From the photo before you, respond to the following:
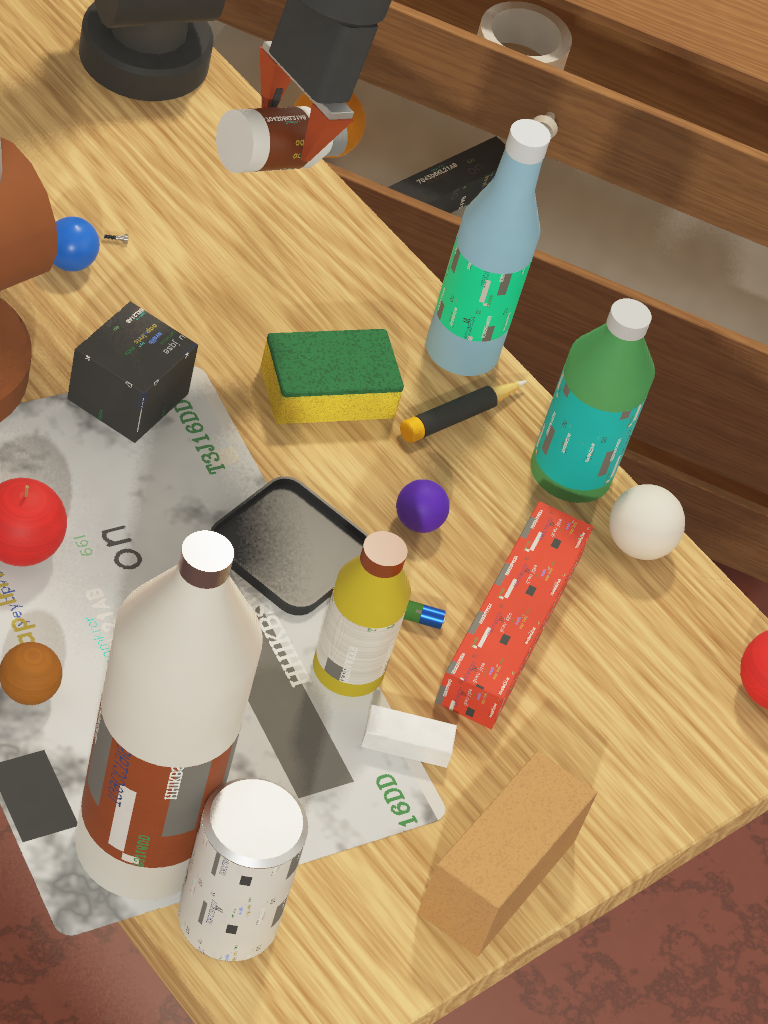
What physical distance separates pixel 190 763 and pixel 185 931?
152 millimetres

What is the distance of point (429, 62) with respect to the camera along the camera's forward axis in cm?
266.6

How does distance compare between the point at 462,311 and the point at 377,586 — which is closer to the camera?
the point at 377,586

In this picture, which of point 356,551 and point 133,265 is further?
point 133,265

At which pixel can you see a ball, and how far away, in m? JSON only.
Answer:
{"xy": [647, 522], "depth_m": 1.920}

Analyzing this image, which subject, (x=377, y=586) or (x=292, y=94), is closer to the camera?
(x=377, y=586)

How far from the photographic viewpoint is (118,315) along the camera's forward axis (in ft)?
6.36

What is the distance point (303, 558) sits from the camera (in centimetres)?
189.3

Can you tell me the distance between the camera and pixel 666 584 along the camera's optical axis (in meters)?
1.95

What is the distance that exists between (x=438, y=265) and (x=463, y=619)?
0.85 m

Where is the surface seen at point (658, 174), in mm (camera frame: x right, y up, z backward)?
(281, 345, -2657)

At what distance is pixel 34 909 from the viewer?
257.4cm

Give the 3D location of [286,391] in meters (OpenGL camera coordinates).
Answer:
(-0.073, 0.090, -1.949)

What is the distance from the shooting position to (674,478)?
295.7 cm

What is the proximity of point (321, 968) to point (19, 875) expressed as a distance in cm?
97.0

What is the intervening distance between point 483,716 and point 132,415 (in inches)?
13.62

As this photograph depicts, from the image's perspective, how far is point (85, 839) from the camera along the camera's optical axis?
167.6 cm

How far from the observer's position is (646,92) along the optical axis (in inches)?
109.85
